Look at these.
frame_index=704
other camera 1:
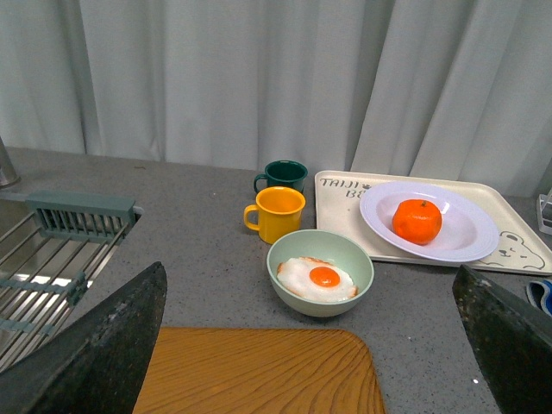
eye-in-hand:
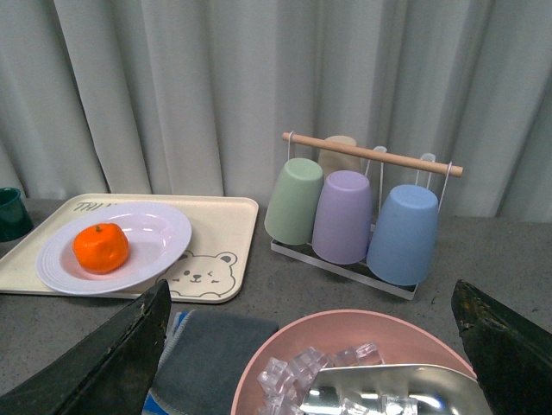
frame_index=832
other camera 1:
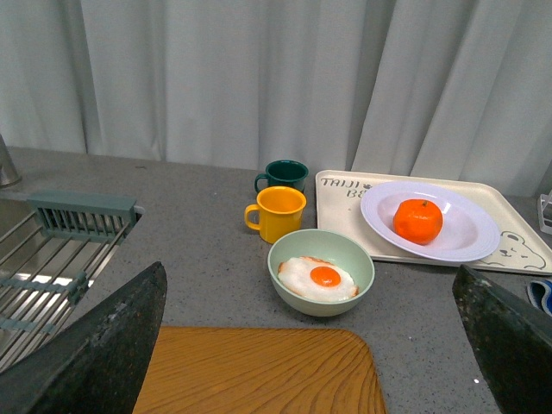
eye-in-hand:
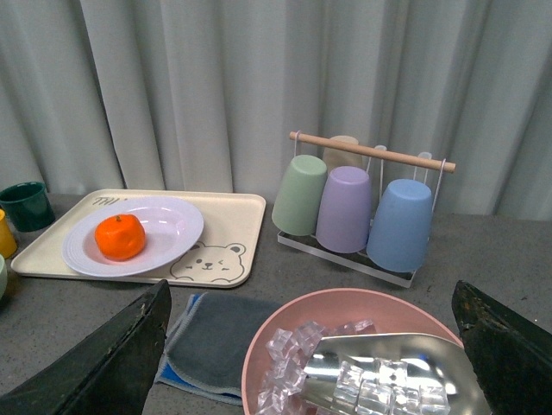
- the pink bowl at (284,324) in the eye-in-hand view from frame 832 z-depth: 0.34 m
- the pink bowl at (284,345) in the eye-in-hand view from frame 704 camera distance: 0.31 m
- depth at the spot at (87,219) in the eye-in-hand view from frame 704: 0.59 m
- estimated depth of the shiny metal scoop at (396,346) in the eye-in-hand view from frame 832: 0.30 m
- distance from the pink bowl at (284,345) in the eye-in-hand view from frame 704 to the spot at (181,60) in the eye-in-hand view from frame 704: 0.45 m
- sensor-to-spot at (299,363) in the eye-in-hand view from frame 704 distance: 0.29 m
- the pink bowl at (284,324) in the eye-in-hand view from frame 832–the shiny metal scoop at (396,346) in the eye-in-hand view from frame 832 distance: 0.10 m
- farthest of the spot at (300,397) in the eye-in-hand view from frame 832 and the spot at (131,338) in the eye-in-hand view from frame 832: the spot at (300,397) in the eye-in-hand view from frame 832
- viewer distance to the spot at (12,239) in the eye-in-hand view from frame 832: 0.59 m
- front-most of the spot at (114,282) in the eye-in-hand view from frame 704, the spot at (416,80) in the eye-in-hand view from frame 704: the spot at (114,282) in the eye-in-hand view from frame 704
